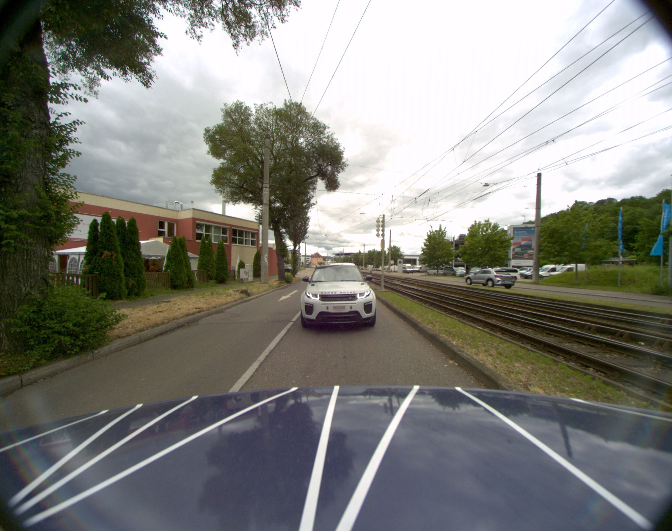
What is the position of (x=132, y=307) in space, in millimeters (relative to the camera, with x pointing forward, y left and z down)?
(9203, 7980, 1524)

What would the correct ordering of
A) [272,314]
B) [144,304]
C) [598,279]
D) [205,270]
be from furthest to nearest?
[598,279] → [205,270] → [144,304] → [272,314]

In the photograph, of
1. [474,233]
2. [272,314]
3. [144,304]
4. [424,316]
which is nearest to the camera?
[424,316]

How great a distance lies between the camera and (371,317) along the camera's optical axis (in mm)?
5508

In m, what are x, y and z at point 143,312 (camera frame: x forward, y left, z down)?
(7.48, 6.15, 1.40)

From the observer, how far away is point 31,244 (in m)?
3.64

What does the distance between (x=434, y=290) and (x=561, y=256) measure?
14685 millimetres

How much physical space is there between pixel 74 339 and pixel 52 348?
31cm

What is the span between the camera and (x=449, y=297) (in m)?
12.3

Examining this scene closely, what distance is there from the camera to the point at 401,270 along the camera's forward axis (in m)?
63.6

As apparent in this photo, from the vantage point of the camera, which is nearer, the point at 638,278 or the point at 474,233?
the point at 638,278

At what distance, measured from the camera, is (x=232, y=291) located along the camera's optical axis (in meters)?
12.9

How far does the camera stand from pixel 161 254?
52.0 feet

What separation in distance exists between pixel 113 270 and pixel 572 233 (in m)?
31.3

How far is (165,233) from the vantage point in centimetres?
2337

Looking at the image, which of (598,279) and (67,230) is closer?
(67,230)

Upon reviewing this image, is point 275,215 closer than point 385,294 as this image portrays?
No

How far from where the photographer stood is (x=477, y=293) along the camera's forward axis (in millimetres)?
14406

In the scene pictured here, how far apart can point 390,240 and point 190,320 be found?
57.1 metres

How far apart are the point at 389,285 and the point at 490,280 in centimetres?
807

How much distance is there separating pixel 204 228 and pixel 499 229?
120 feet

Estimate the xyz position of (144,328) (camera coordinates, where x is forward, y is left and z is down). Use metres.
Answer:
(5.84, 4.79, 1.50)

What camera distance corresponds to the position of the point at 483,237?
1241 inches
